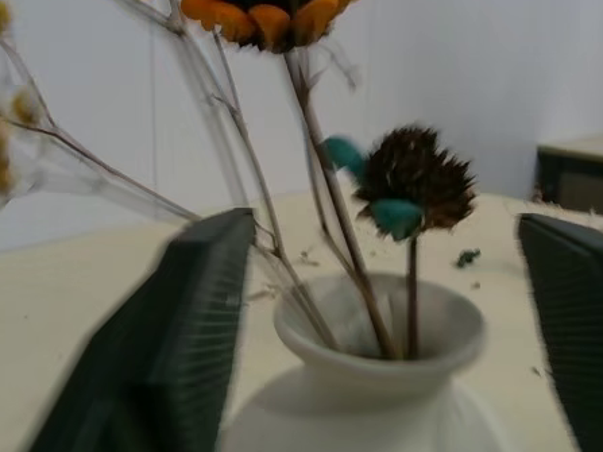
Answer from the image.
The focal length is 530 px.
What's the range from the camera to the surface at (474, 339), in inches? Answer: ~7.0 inches.
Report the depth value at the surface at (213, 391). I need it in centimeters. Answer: ~7.8 centimeters.
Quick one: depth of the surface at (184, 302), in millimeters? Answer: ~72 millimeters.
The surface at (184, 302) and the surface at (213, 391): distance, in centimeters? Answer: ~1.5 centimeters.
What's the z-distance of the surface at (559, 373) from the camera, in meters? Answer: ~0.085 meters.
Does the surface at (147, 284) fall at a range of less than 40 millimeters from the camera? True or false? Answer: False.
